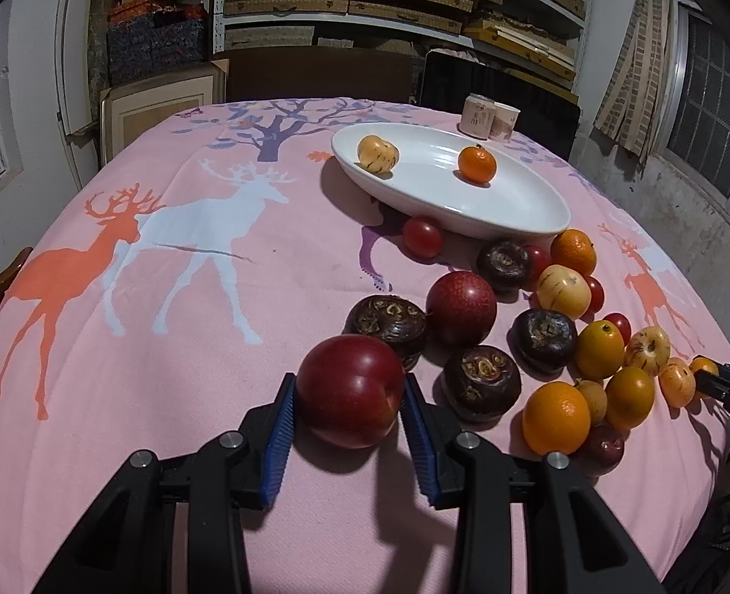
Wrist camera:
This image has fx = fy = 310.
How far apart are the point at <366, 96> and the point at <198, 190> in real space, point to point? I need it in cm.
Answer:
Approx. 126.5 centimetres
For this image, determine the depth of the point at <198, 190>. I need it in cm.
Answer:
Approx. 23.4 centimetres
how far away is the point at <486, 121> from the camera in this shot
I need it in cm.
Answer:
Approx. 51.1 centimetres
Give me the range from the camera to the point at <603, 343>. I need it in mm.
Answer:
Approx. 142 millimetres
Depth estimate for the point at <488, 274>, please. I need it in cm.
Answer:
Approx. 19.6 centimetres
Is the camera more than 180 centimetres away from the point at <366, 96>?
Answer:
No
